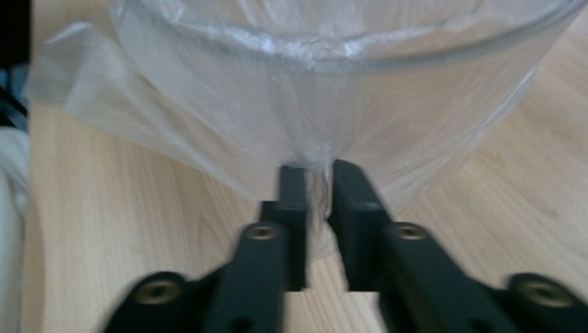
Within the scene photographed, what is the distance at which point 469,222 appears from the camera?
20.5 cm

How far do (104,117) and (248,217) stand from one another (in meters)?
0.171

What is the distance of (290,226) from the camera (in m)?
0.077

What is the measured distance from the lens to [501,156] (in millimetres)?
230

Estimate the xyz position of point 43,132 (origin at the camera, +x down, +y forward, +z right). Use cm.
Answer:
(-3.1, 27.8, -23.2)

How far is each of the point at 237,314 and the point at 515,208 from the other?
0.228 meters

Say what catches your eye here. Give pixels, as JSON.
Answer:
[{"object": "container", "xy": [347, 53]}, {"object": "bag", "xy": [316, 161]}]

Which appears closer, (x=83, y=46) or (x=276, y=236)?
(x=276, y=236)

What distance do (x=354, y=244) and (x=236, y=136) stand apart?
0.121 metres

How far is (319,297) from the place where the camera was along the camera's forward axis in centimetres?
18.8

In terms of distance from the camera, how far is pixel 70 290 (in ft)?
0.658

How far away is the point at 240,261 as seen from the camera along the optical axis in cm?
6.1

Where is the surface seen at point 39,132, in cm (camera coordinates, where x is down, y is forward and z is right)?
(-3.1, 27.9, -23.6)

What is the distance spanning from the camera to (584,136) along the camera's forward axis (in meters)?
0.234

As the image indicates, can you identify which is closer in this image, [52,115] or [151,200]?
[151,200]

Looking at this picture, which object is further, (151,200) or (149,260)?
(151,200)

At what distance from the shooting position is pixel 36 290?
20.2 centimetres

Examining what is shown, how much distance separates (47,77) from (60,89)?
0.095ft
